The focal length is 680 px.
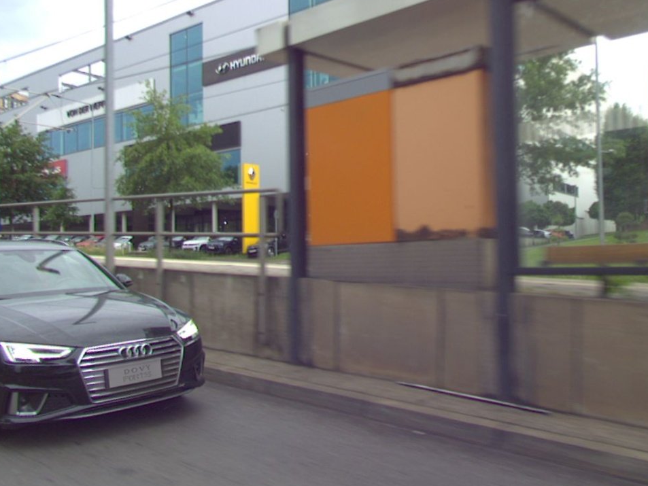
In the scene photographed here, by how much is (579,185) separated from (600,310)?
88cm

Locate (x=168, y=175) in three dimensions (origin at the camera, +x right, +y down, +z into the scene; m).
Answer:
(-9.86, -4.24, 44.00)

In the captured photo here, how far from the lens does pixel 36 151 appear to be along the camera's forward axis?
197ft

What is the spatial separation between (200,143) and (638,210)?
44.2 meters

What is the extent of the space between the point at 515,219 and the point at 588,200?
62 cm

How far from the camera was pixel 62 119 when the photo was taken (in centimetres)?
7485

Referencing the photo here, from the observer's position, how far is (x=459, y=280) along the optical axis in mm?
5533

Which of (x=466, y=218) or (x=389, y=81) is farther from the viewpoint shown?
(x=389, y=81)

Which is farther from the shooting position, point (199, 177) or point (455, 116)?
point (199, 177)

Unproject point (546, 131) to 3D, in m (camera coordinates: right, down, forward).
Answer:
(1.66, -0.81, 4.95)

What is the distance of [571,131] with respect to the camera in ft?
15.8

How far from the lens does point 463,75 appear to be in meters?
5.52

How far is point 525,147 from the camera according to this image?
16.5 feet

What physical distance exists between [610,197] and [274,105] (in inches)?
1954

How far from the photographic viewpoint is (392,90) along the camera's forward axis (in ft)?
19.8

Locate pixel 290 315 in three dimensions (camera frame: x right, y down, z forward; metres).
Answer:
(-0.32, 0.70, 6.83)

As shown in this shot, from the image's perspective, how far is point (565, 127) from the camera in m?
4.82

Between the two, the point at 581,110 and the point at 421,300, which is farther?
the point at 421,300

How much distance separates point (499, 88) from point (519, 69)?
7.7 inches

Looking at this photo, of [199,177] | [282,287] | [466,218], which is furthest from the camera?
[199,177]

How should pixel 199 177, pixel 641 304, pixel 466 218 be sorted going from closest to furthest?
pixel 641 304
pixel 466 218
pixel 199 177

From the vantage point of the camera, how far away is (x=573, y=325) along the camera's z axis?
15.7ft

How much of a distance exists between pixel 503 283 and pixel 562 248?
53cm
